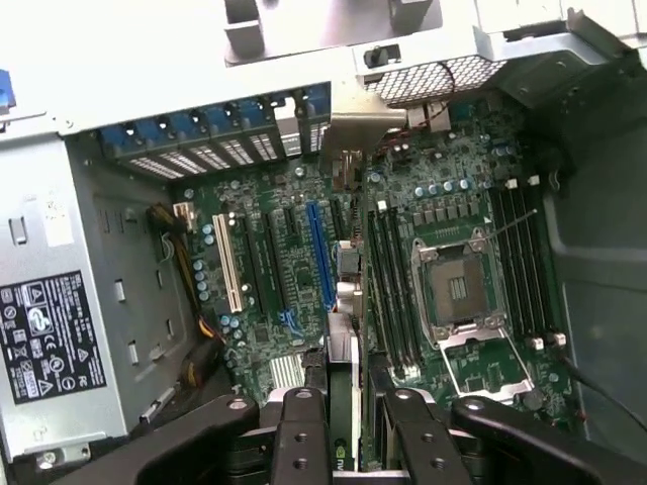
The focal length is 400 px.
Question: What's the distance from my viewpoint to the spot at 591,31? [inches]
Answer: 8.5

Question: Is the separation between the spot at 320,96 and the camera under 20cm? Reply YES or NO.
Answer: NO.

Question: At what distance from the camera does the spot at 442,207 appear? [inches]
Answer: 14.0

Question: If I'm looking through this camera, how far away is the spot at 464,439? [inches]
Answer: 3.8

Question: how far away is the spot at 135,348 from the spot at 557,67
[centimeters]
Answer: 31.5

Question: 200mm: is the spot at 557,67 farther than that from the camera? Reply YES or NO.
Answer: YES.

